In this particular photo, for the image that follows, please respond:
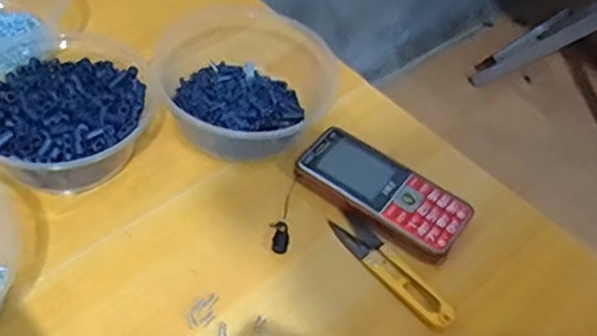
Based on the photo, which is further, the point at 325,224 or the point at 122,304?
the point at 325,224

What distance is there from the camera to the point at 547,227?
509mm

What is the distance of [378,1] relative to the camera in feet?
3.910

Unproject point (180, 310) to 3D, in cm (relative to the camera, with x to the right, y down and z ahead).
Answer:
(-7.7, 9.2, 43.1)

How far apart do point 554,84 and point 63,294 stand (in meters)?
1.235

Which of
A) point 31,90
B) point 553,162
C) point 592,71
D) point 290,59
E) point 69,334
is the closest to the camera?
point 69,334

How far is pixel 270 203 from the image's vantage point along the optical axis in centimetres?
49.4

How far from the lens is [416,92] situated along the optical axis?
139.1 cm

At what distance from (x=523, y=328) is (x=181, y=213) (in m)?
0.247

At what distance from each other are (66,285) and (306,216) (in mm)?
175

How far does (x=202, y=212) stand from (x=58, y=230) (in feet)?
0.335

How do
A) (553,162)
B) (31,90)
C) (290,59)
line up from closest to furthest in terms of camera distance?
(31,90), (290,59), (553,162)

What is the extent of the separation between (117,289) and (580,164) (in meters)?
1.088

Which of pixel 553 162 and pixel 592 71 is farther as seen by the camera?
pixel 592 71

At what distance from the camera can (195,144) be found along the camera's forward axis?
0.515m

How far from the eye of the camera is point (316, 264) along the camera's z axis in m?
0.470

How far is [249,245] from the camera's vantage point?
0.472 m

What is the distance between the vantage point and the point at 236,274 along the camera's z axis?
0.455 metres

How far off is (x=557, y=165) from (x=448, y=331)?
3.135 ft

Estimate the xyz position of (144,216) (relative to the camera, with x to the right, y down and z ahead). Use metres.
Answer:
(-0.112, 0.035, 0.475)

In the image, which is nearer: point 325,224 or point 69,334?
point 69,334

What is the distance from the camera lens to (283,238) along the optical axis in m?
0.472

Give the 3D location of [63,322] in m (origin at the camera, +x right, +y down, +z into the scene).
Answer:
(-0.148, 0.097, 0.413)
